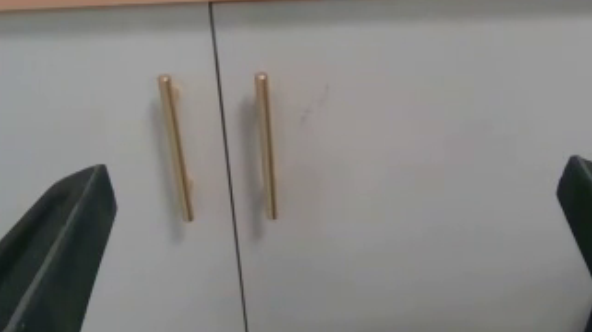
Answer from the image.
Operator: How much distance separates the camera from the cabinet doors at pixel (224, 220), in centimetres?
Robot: 59 cm or so.
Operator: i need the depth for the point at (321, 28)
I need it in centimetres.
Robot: 50 cm, roughly.
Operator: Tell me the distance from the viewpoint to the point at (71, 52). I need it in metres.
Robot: The camera is 0.50 m from the point at (71, 52).
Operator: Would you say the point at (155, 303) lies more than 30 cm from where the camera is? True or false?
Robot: true
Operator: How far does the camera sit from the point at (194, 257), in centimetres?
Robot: Its depth is about 62 cm.
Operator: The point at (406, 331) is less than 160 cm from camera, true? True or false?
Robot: true
